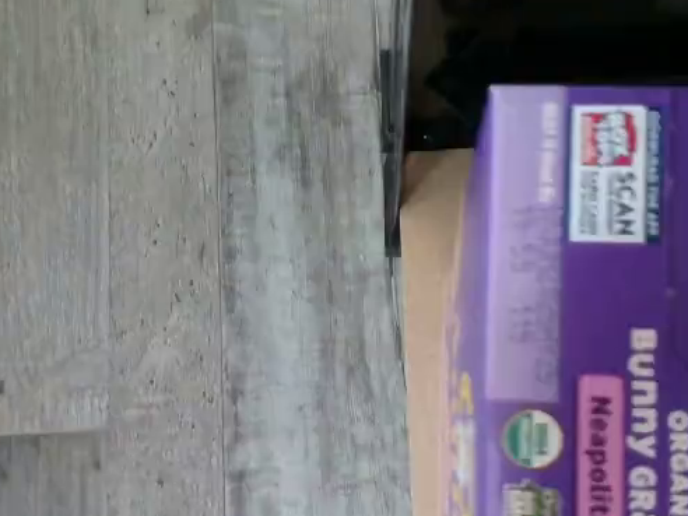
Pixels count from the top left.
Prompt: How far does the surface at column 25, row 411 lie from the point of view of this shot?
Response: Roughly 41.7 centimetres from the viewpoint.

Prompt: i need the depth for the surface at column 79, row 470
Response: It's roughly 41.0 centimetres from the lens.

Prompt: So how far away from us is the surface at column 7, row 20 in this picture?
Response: About 45.6 centimetres.

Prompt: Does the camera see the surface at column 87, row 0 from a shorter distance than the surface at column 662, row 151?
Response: no

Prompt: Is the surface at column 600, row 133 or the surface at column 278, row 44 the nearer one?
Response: That would be the surface at column 600, row 133.

